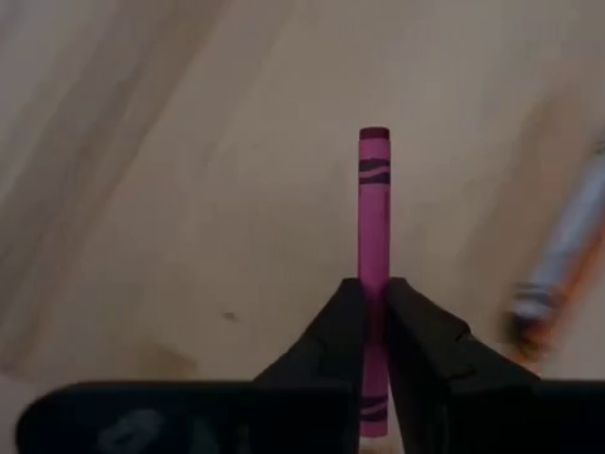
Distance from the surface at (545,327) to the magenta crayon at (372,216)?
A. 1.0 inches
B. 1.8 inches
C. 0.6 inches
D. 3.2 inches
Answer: D
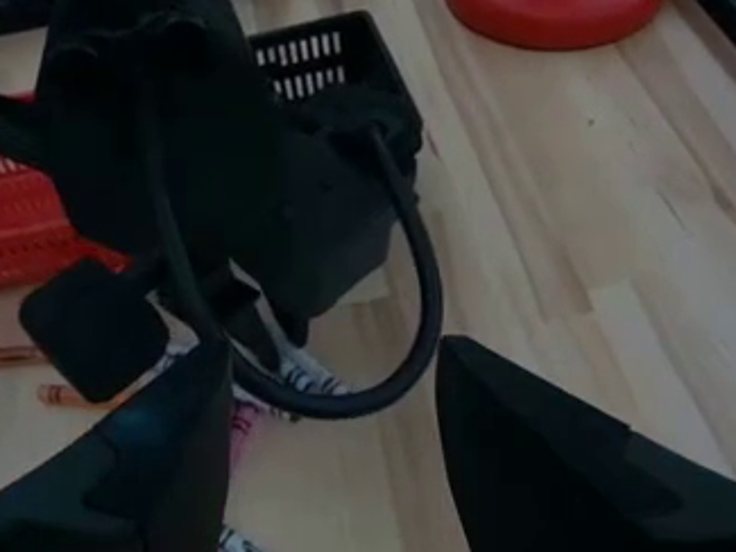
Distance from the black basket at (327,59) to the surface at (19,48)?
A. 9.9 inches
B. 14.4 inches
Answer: A
